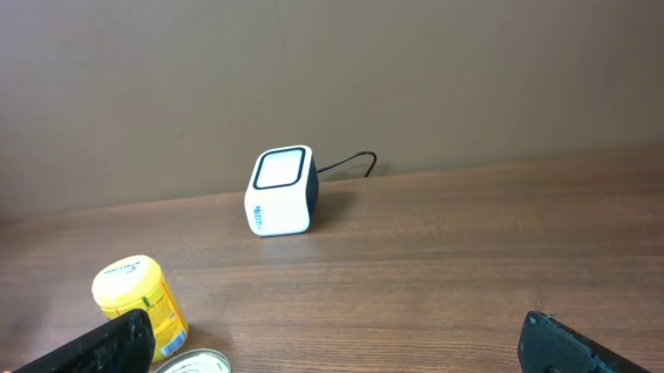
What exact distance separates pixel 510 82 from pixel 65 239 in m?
0.801

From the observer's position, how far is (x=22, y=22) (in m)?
0.673

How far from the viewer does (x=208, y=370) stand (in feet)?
0.974

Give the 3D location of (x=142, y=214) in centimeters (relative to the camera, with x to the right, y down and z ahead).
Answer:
(-36.2, 5.3, 72.9)

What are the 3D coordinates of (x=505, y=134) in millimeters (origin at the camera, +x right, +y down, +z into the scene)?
(269, -81, 586)

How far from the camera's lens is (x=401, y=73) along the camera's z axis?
0.580 metres

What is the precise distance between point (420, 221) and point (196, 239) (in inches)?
13.19

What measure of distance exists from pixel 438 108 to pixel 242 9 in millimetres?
340

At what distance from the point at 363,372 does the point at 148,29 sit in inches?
24.50

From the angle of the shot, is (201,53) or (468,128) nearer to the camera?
(468,128)

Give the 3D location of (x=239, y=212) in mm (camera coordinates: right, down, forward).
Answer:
(-153, 44, 636)

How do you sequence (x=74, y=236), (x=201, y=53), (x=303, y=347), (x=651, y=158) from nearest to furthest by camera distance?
1. (x=303, y=347)
2. (x=651, y=158)
3. (x=201, y=53)
4. (x=74, y=236)

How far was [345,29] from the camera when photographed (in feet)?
1.869

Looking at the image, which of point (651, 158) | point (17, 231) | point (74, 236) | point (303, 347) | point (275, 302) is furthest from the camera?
point (17, 231)

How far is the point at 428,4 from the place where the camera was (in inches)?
20.86

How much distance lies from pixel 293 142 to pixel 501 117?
1.114ft

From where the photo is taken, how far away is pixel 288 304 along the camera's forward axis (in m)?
0.398

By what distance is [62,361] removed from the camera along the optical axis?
0.218 ft

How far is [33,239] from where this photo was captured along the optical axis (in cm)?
72.8

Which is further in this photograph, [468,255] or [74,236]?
[74,236]

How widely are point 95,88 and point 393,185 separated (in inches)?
22.49

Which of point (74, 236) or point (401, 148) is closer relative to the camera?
point (401, 148)

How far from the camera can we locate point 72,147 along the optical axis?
0.771 metres
